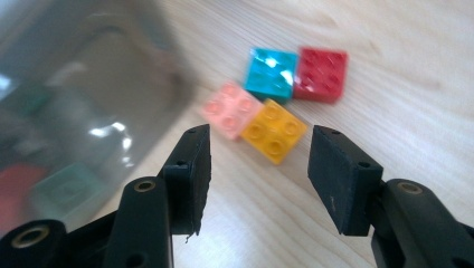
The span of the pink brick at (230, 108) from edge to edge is 3.1 cm.
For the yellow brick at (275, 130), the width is 3.1 cm.
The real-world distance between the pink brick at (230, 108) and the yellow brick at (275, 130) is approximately 3.3 cm.
